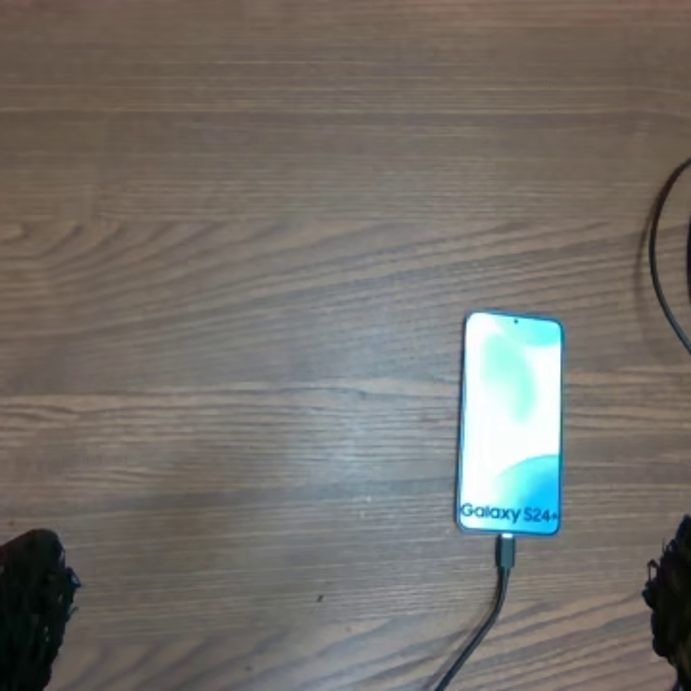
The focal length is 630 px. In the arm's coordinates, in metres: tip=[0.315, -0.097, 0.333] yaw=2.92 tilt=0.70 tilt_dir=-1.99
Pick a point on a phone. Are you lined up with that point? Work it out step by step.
Phone: at (511, 444)
Spot straight below the gripper: (288, 507)
Offset right in the picture ≈ 0.157 m
Offset up in the picture ≈ 0.045 m
Picture right, in the arm's axes = (cos(yaw), sin(yaw)) = (cos(2.92), sin(2.92)) = (-0.976, 0.220)
Picture up, in the arm's axes = (-sin(yaw), cos(yaw)) = (-0.220, -0.976)
Move = offset right * picture right + offset up * picture up = 0.157 * (-0.976, 0.220) + 0.045 * (-0.220, -0.976) = (-0.163, -0.009) m
Goal = tip + move = (0.315, -0.097) + (-0.163, -0.009) = (0.152, -0.106) m
Length of the move = sqrt((-0.163)^2 + (-0.009)^2) = 0.163 m
Lined up (within 0.02 m)? 0.163 >= 0.02, so no
